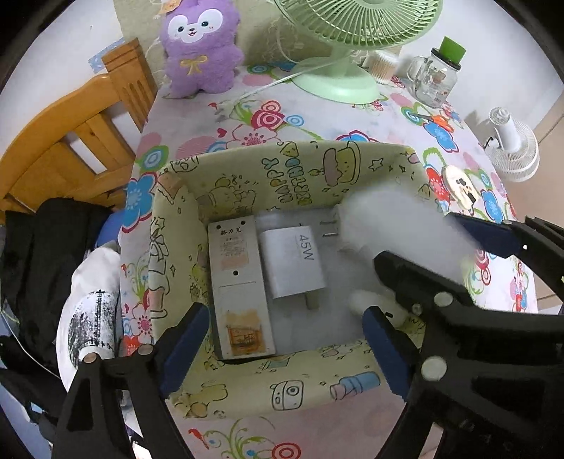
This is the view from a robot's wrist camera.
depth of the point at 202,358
12.7 centimetres
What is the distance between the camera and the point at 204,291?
16.1 centimetres
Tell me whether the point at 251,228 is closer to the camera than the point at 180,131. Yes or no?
Yes
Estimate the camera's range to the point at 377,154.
14.5 centimetres
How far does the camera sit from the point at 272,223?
20.3 centimetres
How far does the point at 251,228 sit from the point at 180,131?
21.1 centimetres
